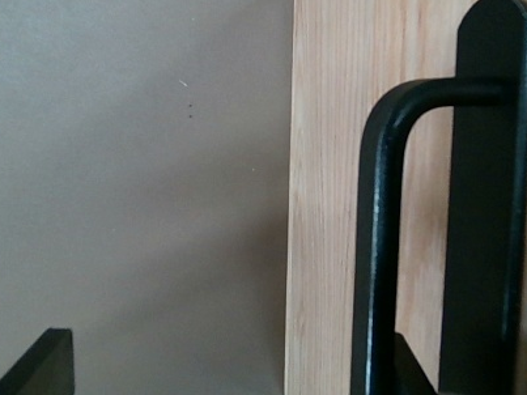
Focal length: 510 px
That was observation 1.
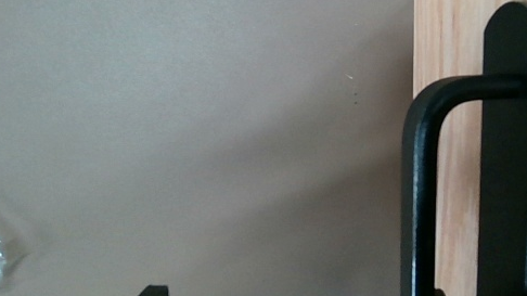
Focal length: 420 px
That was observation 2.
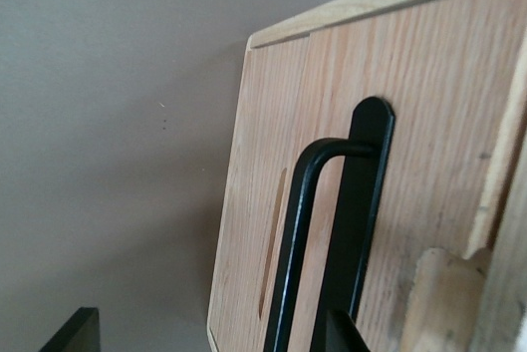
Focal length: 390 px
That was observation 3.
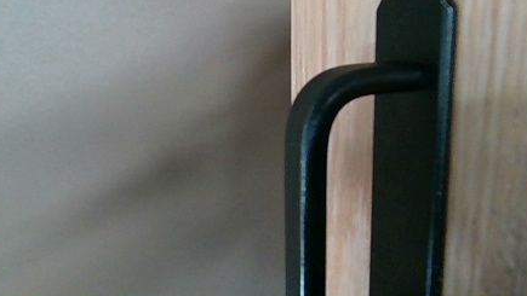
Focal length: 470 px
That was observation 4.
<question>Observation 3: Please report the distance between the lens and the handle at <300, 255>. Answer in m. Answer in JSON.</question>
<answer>{"value_m": 0.163}</answer>
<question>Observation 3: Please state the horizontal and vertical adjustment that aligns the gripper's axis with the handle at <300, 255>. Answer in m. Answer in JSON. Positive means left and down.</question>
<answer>{"left_m": -0.038, "down_m": -0.017}</answer>
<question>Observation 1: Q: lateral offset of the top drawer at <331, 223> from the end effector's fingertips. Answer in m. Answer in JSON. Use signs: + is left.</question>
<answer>{"left_m": -0.054}</answer>
